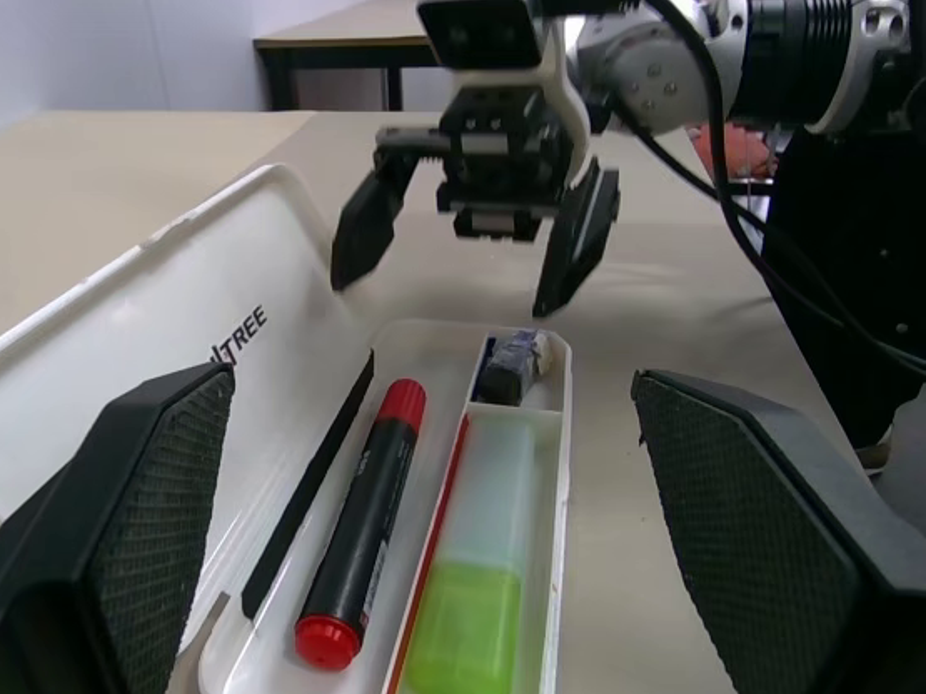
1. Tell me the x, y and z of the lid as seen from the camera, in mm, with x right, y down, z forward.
(-55, -21, 222)
